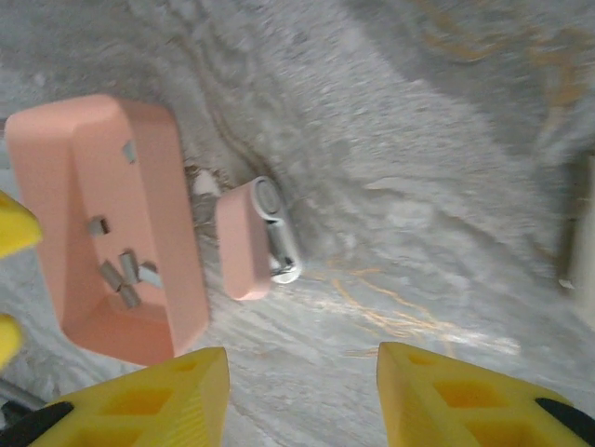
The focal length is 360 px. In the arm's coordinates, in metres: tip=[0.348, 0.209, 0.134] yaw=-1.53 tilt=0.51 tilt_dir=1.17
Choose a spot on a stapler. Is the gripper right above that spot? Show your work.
Stapler: at (244, 237)
Where the gripper would land: (400, 243)
Offset right in the image ≈ -0.072 m
Offset up in the image ≈ 0.006 m
Image right, in the arm's axes = (cos(yaw), sin(yaw)) = (cos(-1.53), sin(-1.53)) = (0.041, -0.999)
Image up, in the arm's axes = (-sin(yaw), cos(yaw)) = (0.999, 0.041)
Move = offset right · image right + offset up · image up = -0.072 · (0.041, -0.999) + 0.006 · (0.999, 0.041) = (0.003, 0.072) m
Goal = tip + move = (0.348, 0.209) + (0.003, 0.072) = (0.351, 0.281) m
Length of the move = √(0.003² + 0.072²) = 0.072 m
Lined up (within 0.02 m)? 0.072 ≥ 0.02, so no
